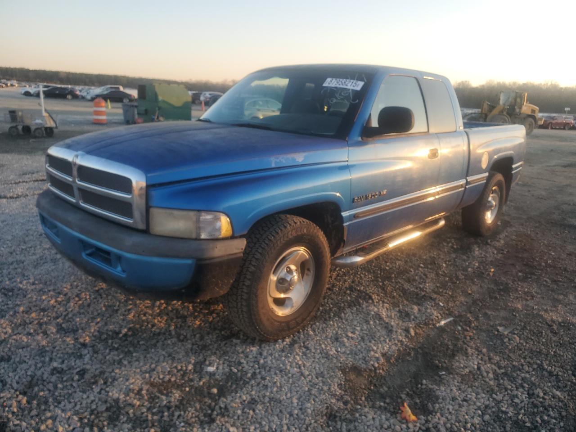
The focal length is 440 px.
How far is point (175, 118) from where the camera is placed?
1731 centimetres

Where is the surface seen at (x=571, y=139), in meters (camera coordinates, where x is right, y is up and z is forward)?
(16.12, 4.33, 24.88)

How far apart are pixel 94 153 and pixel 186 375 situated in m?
1.52

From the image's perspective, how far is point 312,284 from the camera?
3.27 m

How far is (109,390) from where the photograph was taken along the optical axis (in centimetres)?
251

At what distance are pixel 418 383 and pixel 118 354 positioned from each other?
193cm

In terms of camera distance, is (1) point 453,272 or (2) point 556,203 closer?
(1) point 453,272

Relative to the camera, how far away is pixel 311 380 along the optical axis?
2721 millimetres

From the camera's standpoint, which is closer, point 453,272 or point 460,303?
point 460,303

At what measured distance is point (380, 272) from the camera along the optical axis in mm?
4469

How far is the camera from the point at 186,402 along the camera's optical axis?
247 cm

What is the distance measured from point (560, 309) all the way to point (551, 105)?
260ft

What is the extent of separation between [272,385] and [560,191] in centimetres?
895

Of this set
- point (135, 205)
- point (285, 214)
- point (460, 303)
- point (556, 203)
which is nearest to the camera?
point (135, 205)

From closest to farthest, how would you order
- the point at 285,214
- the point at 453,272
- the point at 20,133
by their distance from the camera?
the point at 285,214 < the point at 453,272 < the point at 20,133

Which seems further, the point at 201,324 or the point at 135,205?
the point at 201,324

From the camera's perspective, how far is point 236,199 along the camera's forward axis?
2.55 m

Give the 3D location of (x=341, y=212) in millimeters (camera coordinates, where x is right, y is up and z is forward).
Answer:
(402, 25, 3271)

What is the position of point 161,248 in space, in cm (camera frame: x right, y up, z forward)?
(-71, -18, 244)

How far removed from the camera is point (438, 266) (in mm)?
4742

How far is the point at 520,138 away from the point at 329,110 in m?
3.80

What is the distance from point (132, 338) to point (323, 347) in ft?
4.37

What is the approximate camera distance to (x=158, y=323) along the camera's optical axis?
3.23 metres
